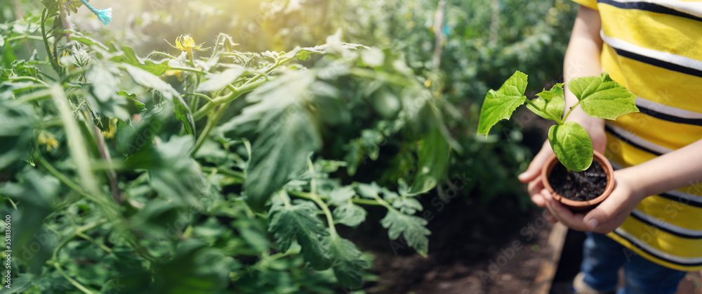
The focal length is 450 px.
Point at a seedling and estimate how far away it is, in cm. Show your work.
Pixel: (553, 109)
Edge pixels: (480, 109), (637, 110)
Size in the image = √((637 - 480)² + (110 - 109)²) = 157 px
Physical size ≈ 15.0 cm
Depth = focal length · physical size / size in the image = 450 · 15.0 / 157 = 43.0 cm
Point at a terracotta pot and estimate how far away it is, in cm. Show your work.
Pixel: (580, 203)
Edge pixels: (543, 184), (615, 183)
Size in the image = √((615 - 543)² + (184 - 183)²) = 72 px
Physical size ≈ 8.7 cm
Depth = focal length · physical size / size in the image = 450 · 8.7 / 72 = 54.4 cm
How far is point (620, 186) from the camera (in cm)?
51.8
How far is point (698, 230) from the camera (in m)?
0.621
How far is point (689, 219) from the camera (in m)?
0.614
